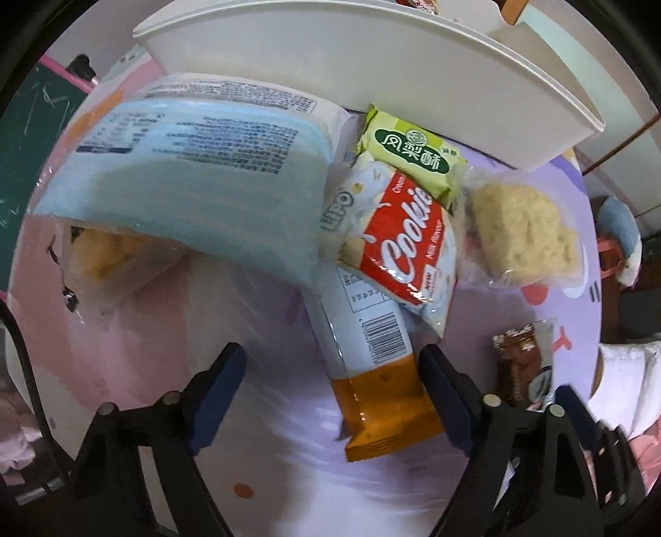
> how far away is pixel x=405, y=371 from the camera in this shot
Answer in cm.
9.1 centimeters.
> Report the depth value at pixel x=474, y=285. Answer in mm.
108 millimeters.
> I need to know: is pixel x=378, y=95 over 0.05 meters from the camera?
Yes.
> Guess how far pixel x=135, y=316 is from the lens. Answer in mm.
101 millimeters.
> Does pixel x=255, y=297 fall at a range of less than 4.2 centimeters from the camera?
No.
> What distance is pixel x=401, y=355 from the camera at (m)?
0.091 meters.
